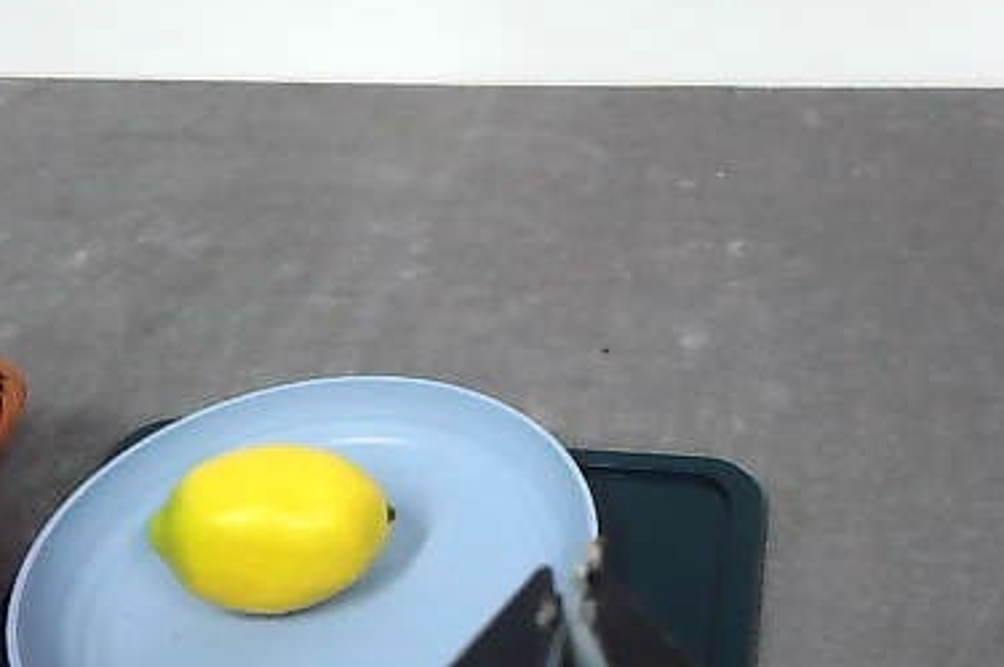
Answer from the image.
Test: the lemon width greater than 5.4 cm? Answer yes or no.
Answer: yes
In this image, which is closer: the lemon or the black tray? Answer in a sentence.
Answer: Between the lemon and the black tray, the one that comes first in depth is the lemon.
